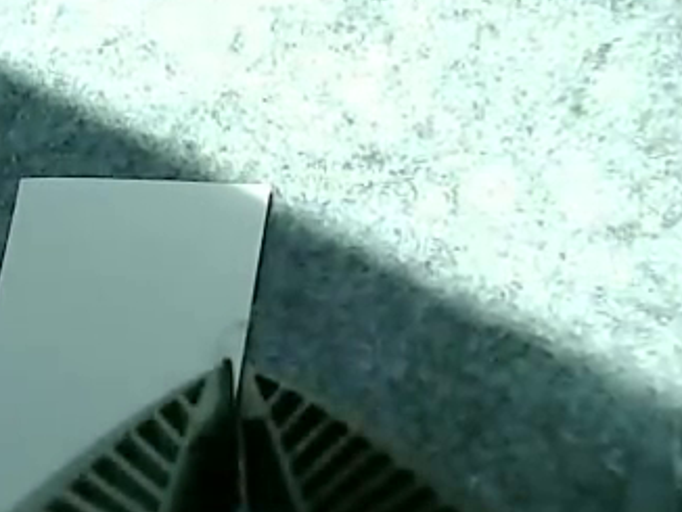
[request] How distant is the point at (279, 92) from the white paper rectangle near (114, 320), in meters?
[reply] about 0.062 m
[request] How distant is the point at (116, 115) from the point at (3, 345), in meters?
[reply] about 0.059 m
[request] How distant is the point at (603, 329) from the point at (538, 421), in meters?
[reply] about 0.020 m
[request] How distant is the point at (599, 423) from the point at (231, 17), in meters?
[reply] about 0.121 m
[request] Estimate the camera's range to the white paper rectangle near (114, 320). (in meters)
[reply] about 0.208 m
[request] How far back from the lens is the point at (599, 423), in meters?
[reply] about 0.169 m
